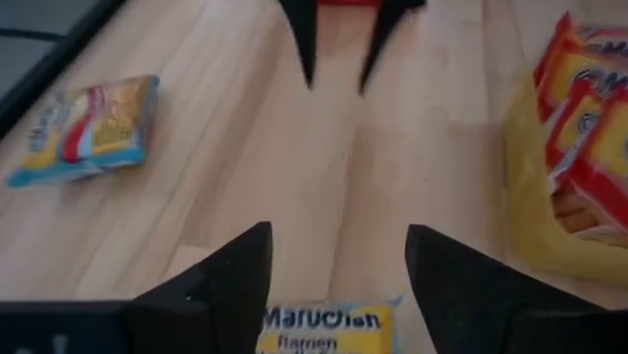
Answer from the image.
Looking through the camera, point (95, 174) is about 0.339 metres away.
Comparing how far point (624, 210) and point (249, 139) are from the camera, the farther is point (249, 139).
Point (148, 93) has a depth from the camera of 0.369 metres.
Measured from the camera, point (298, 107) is 0.380 metres away.
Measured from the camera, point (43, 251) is 0.295 metres away.
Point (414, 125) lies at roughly 0.360 metres from the camera.
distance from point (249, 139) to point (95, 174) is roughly 0.158 metres
